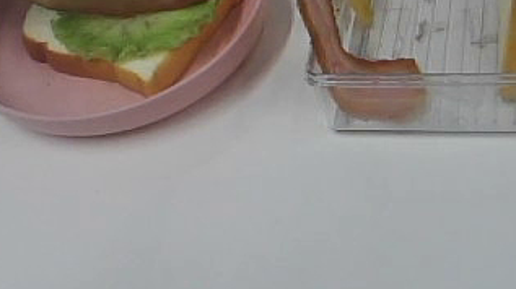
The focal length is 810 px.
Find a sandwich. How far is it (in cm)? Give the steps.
Location: (126, 20)
Edge pixels: (25, 19), (225, 19)
Span in pixels = 225 − 25 = 200 px
Physical span ≈ 13.5 cm
Depth = focal length × physical span / span in pixels = 810 × 13.5 / 200 = 54.7 cm
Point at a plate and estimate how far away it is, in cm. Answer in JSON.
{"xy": [52, 103], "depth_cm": 52.3}
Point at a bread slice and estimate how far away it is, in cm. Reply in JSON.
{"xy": [150, 73], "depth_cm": 50.2}
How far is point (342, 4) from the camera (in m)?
0.513
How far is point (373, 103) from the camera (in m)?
0.463
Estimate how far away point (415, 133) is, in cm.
47.6
